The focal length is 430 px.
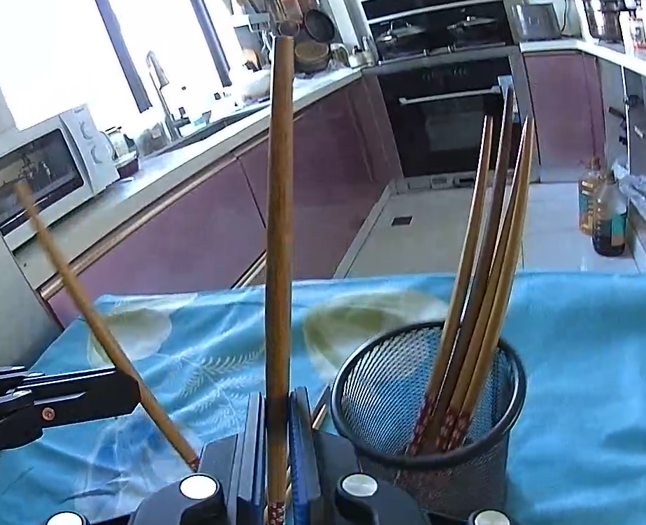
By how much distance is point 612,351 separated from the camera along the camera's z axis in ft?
0.879

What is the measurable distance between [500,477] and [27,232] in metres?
1.008

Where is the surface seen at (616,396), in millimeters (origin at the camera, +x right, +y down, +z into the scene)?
(207, 85, 235)

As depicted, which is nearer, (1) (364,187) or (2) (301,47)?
(1) (364,187)

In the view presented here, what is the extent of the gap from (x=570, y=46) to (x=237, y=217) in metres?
1.893

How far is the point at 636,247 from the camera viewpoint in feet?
4.600

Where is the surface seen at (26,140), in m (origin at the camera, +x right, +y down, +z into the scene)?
(-0.682, -0.307, 0.804)

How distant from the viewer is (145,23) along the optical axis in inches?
70.58

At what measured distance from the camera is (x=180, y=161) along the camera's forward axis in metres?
1.051

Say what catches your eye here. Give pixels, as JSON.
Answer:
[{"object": "black mesh cup", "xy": [456, 486]}]

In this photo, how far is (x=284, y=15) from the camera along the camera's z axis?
2503 millimetres

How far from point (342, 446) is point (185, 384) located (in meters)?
0.322

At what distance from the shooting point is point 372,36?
8.141 feet

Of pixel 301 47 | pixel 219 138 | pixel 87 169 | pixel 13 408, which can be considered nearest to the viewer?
pixel 13 408

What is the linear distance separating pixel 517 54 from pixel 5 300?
7.719 feet

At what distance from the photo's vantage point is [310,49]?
2630 mm

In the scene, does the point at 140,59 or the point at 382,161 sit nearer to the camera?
the point at 140,59

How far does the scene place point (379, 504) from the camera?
7.1 centimetres
